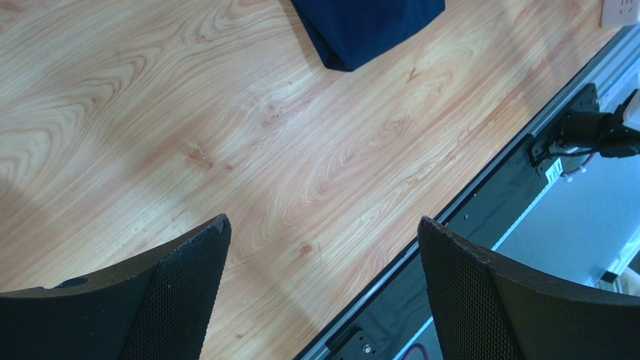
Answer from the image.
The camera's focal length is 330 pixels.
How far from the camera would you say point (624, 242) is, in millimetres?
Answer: 811 mm
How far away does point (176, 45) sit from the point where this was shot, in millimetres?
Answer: 299 mm
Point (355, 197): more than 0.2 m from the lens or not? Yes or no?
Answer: yes
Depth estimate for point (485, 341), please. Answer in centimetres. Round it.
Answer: 9 cm
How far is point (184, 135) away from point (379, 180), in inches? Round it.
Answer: 10 in
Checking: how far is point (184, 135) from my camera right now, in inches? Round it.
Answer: 13 in
